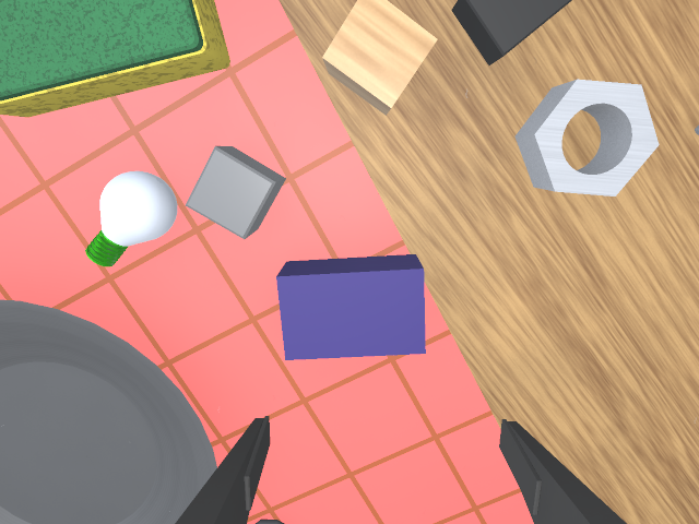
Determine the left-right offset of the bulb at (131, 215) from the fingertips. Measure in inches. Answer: The lateral offset of the bulb at (131, 215) from the gripper fingertips is 3.5 inches to the left.
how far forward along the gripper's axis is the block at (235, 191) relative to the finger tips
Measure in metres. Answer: For the fingertips to be even with the block at (235, 191), the arm must advance 0.044 metres.
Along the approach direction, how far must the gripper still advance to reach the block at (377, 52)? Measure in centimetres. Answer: The fingertips would draw even with the block at (377, 52) after a forward move of 3.9 centimetres.
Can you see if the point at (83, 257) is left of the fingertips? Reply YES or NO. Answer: YES.
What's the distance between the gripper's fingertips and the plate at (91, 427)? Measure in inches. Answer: The Euclidean distance from the gripper fingertips to the plate at (91, 427) is 6.1 inches.
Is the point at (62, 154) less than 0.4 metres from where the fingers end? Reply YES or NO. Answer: YES.
